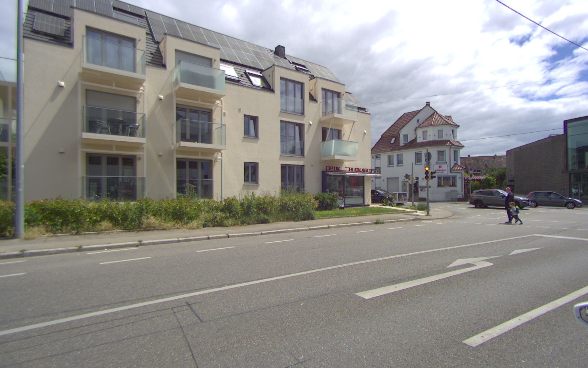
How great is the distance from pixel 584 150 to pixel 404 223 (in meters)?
34.4

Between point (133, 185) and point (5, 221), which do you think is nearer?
point (5, 221)

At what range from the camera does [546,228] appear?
1202 cm

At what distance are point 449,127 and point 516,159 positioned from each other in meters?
14.5

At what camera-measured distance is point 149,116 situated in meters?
15.0

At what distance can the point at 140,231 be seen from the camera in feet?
33.9

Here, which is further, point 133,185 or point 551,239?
point 133,185

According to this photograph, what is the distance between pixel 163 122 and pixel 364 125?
15630 mm

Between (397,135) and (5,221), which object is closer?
(5,221)

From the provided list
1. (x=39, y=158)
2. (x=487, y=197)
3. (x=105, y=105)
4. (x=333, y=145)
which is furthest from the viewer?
(x=487, y=197)

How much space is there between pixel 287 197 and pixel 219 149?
184 inches

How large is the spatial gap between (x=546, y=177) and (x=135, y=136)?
46.9 metres

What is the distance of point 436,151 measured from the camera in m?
42.1

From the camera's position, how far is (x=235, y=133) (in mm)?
17840

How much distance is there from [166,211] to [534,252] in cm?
1141

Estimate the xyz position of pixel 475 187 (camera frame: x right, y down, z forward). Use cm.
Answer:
(2719, 12, 4565)

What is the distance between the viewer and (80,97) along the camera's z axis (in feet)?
44.0

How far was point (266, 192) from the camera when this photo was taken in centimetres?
1566

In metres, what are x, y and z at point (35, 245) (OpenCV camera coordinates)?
(-6.75, 1.48, 7.82)

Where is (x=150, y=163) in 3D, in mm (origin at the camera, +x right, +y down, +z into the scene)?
(-7265, -1103, 15075)

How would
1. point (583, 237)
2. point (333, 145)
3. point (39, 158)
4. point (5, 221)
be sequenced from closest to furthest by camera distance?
1. point (5, 221)
2. point (583, 237)
3. point (39, 158)
4. point (333, 145)

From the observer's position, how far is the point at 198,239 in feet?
31.6

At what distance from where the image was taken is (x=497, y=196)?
25.6 m
